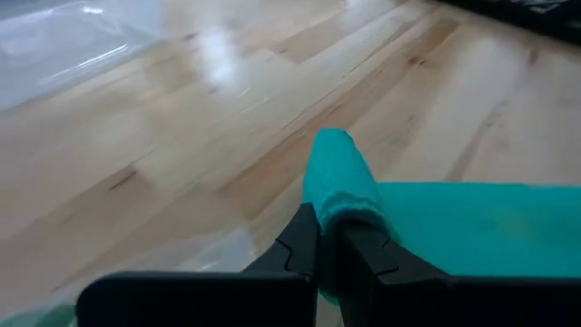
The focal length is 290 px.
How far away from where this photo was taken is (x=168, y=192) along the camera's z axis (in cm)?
18.1

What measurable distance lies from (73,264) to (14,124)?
0.426 feet

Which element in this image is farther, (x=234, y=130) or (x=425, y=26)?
(x=425, y=26)

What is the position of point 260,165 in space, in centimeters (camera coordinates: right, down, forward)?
(-2.1, 0.0, 20.2)

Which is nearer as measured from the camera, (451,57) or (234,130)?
(234,130)

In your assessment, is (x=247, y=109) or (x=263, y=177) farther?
(x=247, y=109)

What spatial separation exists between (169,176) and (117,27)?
0.222 m

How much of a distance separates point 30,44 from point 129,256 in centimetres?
25.7

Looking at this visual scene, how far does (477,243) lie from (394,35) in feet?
0.917

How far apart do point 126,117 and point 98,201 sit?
0.250ft

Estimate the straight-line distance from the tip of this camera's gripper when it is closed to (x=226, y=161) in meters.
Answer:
0.110

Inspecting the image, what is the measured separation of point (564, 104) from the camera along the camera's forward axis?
29.2 cm

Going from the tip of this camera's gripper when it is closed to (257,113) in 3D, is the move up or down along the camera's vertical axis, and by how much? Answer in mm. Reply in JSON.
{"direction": "up", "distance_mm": 61}

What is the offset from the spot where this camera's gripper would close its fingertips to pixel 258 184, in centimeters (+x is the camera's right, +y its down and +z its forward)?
(-3.2, -0.7, 8.2)

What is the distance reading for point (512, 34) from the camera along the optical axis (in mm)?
404

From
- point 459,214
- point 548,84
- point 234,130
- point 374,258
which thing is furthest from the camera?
point 548,84

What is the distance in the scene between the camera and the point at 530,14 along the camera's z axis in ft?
1.341

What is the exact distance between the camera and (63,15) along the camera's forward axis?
313mm

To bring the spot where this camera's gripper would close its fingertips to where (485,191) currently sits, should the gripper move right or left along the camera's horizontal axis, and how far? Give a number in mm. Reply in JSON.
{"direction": "right", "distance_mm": 122}

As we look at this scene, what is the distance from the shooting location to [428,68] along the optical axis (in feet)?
1.032

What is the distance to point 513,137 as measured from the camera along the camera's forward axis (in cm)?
24.9

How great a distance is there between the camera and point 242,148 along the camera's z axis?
211 millimetres

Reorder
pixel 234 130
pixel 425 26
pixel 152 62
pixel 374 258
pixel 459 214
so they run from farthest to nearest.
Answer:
pixel 425 26 → pixel 152 62 → pixel 234 130 → pixel 459 214 → pixel 374 258

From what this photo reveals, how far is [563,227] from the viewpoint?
0.609ft

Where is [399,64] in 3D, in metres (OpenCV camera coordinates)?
(0.116, -0.109, 0.315)

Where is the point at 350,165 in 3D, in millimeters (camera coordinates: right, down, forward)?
(21, 0, 107)

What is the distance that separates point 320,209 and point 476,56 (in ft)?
1.181
